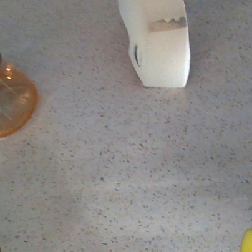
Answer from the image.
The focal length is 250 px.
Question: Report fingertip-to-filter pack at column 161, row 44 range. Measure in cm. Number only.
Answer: 23.3

